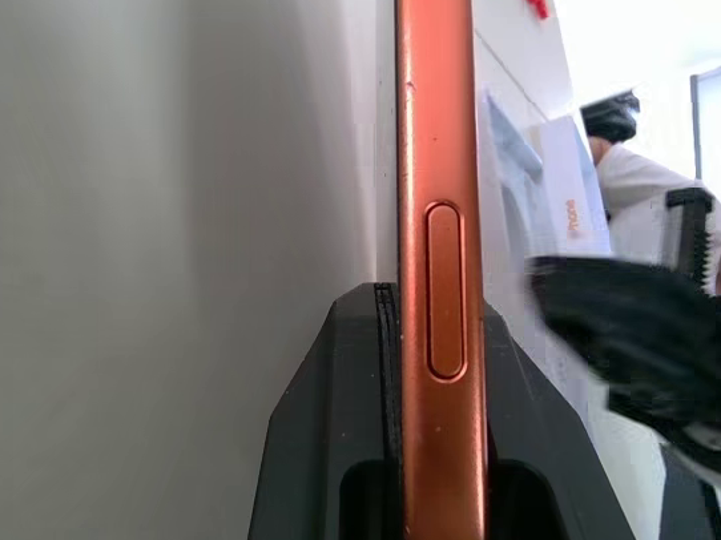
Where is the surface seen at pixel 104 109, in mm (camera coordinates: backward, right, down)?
(-80, -40, -25)

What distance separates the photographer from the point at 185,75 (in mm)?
96

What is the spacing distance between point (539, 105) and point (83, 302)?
43.2 cm

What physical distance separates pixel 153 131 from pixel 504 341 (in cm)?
6.6

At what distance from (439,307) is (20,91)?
0.063 metres

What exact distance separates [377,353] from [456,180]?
2.5cm

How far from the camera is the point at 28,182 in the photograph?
0.227 ft

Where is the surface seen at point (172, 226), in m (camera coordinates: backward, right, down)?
(-0.087, -0.031, -0.007)

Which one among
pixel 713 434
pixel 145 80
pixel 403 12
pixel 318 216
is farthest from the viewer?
pixel 713 434

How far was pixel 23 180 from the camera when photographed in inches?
2.70

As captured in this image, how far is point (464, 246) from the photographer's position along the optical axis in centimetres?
6.2

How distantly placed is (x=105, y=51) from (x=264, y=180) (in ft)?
0.120

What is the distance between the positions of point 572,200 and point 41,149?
0.363 metres

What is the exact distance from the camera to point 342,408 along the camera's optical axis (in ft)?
0.211

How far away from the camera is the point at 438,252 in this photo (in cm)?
6.2

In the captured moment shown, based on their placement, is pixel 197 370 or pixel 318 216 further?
pixel 318 216

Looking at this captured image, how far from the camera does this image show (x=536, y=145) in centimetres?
38.5

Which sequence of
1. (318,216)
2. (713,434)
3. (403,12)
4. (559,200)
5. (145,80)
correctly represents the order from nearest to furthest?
(403,12)
(145,80)
(318,216)
(713,434)
(559,200)

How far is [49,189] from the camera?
2.80 inches

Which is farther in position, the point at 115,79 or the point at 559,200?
the point at 559,200

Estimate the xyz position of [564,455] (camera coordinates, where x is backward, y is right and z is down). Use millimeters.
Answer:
(-62, 24, 22)

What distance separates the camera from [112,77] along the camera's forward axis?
8.3 centimetres

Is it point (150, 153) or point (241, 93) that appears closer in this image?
point (150, 153)
